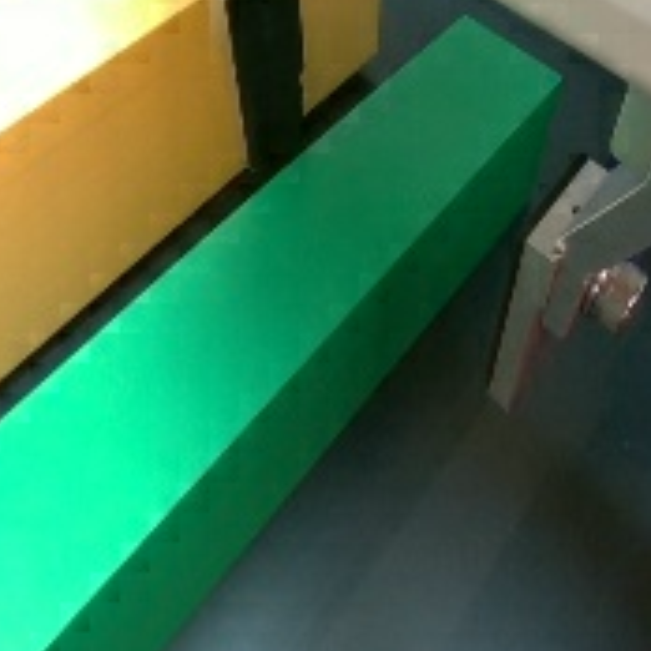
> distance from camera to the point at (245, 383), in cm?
It's roughly 12 centimetres from the lens.
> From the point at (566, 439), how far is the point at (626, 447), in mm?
Looks like 17 millimetres.
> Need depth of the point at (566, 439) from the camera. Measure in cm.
The depth is 16 centimetres.
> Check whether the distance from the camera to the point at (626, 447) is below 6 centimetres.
Nope.
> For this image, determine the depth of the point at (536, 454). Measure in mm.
Around 156 millimetres.
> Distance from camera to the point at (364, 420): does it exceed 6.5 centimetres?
Yep.
